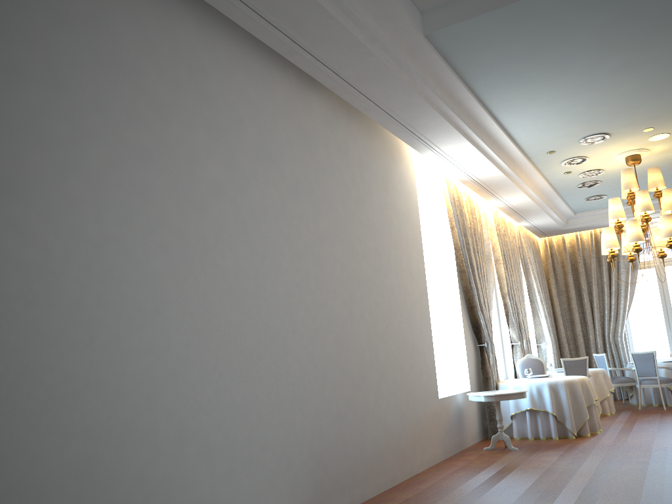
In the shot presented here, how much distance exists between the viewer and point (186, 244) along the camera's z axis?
407cm

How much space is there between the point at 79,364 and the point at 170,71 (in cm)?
219

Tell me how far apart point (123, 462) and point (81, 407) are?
44 centimetres

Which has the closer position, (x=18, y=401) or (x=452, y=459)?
(x=18, y=401)

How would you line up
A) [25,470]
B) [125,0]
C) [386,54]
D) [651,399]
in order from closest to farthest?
1. [25,470]
2. [125,0]
3. [386,54]
4. [651,399]

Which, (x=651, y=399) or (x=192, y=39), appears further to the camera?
(x=651, y=399)

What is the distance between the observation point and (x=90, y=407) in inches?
127

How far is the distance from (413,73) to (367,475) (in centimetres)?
402

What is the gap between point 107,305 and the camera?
3428mm

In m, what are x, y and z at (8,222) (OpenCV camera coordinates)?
(-1.68, -0.15, 2.99)

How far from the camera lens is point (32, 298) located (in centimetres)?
303

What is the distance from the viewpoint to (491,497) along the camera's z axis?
5.39 metres

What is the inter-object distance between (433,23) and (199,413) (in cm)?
405

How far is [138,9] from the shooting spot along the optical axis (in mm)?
4035

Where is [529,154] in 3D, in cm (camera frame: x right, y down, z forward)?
(304, -153, 916)

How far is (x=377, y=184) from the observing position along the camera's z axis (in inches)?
280

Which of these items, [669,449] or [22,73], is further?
[669,449]

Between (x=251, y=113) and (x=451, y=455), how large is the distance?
5.29 m

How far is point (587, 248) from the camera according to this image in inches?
568

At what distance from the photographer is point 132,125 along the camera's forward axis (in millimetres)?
3817

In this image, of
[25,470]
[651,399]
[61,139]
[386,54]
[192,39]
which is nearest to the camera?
[25,470]

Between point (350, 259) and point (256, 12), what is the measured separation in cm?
265

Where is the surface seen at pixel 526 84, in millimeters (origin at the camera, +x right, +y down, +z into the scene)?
(2207, -1933, 6737)
